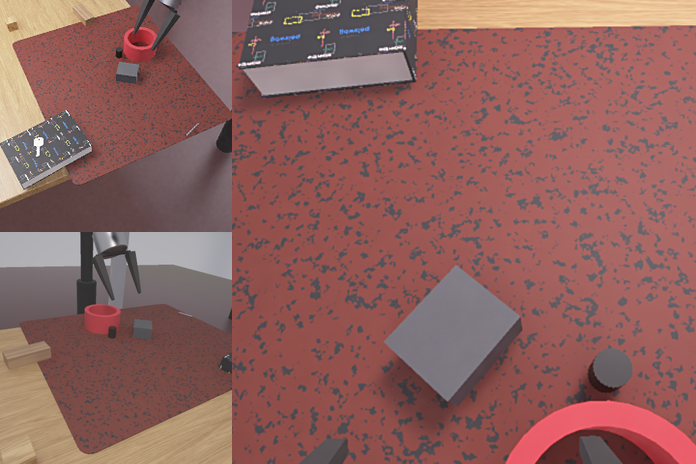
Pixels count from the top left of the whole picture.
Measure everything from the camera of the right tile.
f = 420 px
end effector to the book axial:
8.3 inches.
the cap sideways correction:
Right: 2.7 inches.
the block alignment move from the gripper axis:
Left: 0.4 inches; up: 0.5 inches.
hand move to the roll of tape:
Right: 3.3 inches; down: 0.8 inches; forward: 1.0 inches.
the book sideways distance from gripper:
Left: 4.3 inches.
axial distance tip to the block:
3.1 inches.
